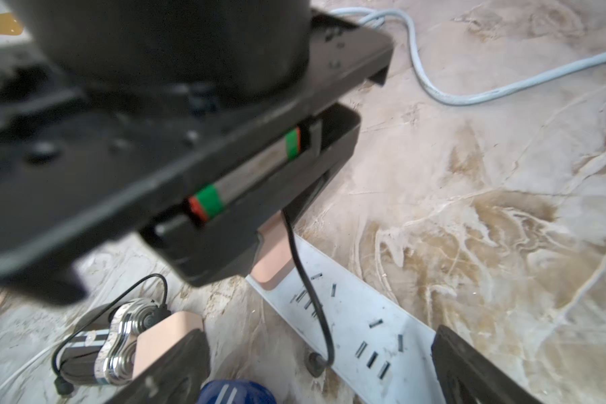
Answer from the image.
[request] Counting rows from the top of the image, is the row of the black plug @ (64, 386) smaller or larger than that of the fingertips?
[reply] The row number is larger for the black plug @ (64, 386).
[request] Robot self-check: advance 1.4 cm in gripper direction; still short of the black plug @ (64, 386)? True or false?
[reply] True.
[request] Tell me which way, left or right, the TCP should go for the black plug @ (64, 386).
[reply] Left, no doubt.
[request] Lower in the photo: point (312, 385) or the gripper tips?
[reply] Point (312, 385) is lower in the photo.
